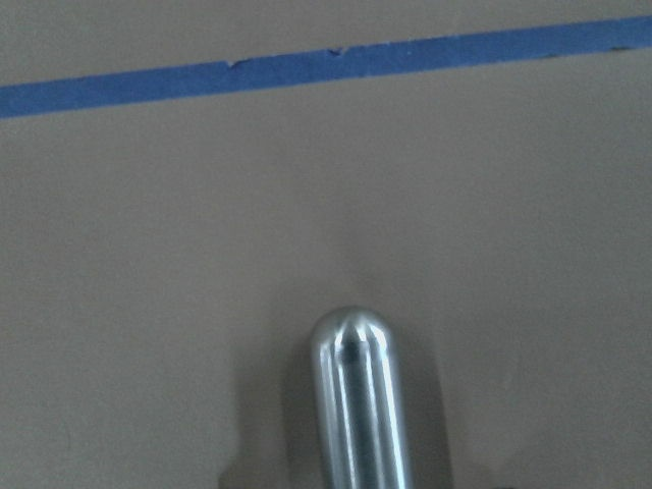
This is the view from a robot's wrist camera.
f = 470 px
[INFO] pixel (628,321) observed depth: 149 millimetres
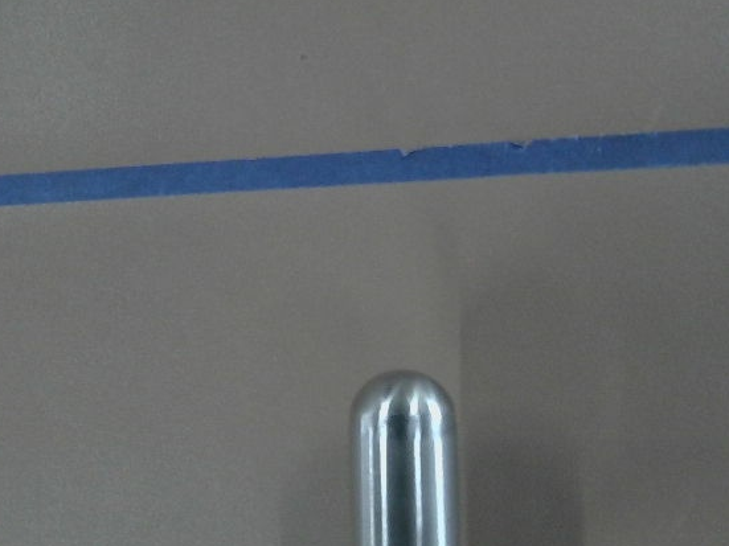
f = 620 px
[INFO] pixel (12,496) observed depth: 199 millimetres
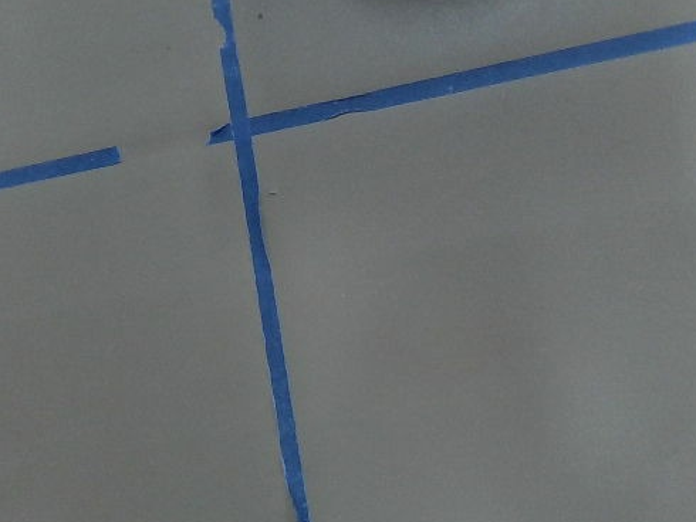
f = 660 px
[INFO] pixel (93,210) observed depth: 374 millimetres
